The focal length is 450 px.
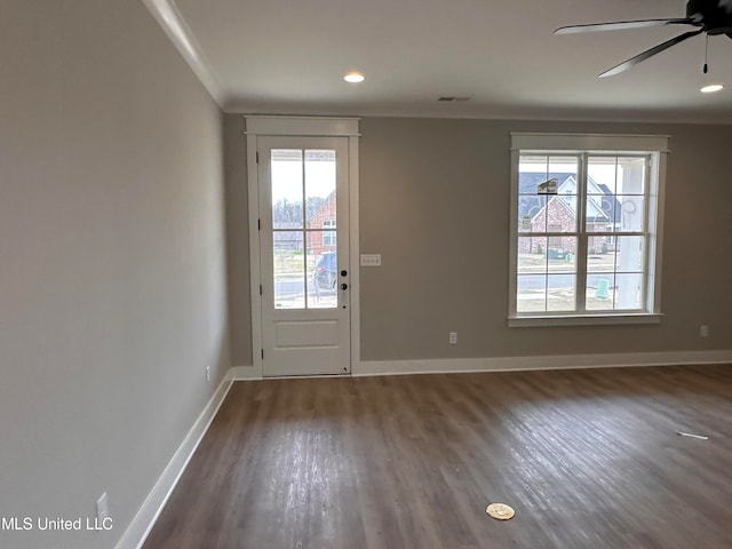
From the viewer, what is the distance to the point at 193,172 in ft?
10.1

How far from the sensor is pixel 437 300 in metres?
4.59

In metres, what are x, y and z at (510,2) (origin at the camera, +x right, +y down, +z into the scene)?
(0.74, -1.38, 2.30)

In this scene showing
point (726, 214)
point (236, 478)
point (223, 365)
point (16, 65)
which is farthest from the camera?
point (726, 214)

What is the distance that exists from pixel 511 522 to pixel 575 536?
0.28 m

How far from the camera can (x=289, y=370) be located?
14.7ft

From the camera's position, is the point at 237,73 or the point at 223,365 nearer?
the point at 237,73

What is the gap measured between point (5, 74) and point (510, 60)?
289cm

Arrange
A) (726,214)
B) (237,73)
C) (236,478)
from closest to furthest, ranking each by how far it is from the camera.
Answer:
1. (236,478)
2. (237,73)
3. (726,214)

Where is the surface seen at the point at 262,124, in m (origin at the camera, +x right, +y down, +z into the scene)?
(-0.97, -1.41, 4.25)

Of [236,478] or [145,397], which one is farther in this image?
[236,478]

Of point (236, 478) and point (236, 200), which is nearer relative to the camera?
point (236, 478)

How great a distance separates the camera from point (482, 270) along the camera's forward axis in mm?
4629

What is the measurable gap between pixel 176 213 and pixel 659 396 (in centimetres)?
413

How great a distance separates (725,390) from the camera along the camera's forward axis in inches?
161

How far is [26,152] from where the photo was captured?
1.26m

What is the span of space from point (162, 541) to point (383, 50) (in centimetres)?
298

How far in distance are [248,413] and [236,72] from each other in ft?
8.51

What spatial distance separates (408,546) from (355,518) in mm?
319

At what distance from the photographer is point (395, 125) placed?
441cm

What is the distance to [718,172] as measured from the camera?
4.80 metres

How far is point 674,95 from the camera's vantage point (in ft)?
13.0

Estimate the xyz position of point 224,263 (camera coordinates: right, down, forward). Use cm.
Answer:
(-130, -10, 417)
